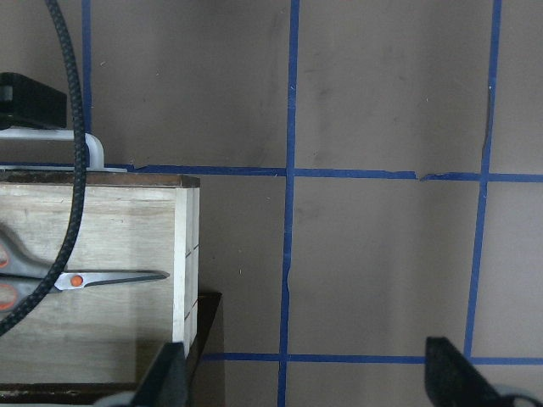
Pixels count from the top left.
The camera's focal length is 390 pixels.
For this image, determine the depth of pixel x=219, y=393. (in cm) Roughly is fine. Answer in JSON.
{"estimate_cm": 51}
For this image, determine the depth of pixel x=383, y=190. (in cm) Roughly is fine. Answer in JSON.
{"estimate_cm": 48}
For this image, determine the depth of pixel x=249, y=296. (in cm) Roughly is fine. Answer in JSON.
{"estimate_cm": 49}
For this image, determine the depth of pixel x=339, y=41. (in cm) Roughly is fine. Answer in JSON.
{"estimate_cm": 46}
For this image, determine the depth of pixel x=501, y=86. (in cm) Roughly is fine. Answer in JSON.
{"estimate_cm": 47}
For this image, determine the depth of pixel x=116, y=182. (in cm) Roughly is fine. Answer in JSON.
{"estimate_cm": 30}
